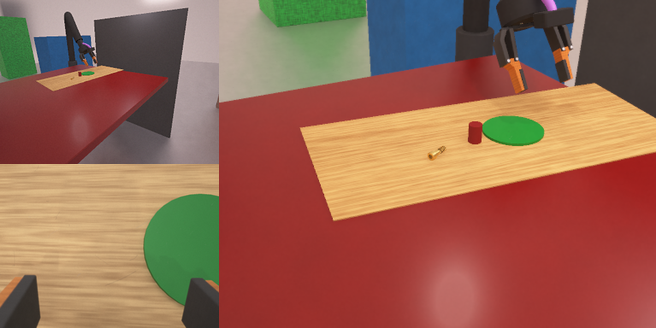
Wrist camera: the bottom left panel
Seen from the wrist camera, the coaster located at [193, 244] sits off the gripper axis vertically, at 10 millimeters up.
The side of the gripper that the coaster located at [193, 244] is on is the right.
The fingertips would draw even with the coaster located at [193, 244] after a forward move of 57 millimeters.
